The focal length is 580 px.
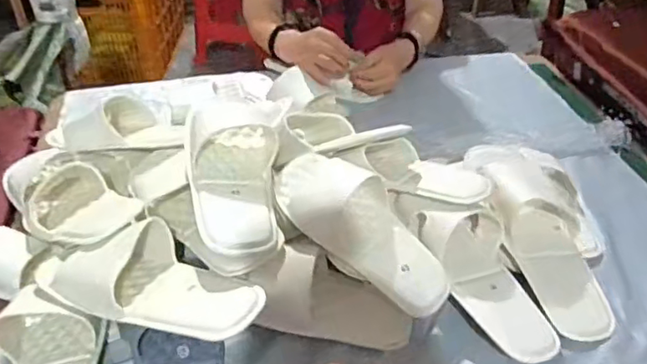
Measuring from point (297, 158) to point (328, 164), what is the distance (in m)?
0.05

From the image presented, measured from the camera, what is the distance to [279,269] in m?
0.63

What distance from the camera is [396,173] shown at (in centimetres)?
73.5

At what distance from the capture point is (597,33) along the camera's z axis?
1.08 metres

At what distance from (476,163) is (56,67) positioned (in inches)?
38.29

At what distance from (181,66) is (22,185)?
1.76 m

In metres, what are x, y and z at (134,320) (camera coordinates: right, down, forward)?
(-0.185, 0.135, 0.570)

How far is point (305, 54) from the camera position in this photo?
1.00 m

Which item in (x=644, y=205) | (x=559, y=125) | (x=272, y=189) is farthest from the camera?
(x=559, y=125)

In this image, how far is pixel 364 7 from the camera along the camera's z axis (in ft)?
4.03

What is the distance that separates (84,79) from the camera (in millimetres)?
2185

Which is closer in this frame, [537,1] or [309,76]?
[309,76]

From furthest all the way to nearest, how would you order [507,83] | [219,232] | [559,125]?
[507,83]
[559,125]
[219,232]

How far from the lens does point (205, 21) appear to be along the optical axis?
2.52 m

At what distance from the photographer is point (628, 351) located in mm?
622

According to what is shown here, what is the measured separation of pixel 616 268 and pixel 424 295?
0.925 ft

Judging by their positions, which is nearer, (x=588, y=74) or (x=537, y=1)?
(x=588, y=74)

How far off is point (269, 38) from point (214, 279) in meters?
0.60

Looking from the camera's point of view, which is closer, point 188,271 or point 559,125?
point 188,271

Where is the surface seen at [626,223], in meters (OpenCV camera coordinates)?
(0.418, 0.057, 0.790)

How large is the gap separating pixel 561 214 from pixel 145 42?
192.1cm

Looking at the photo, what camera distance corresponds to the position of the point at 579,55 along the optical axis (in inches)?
41.62

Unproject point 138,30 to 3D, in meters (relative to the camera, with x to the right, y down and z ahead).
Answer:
(-0.701, -0.573, 2.224)
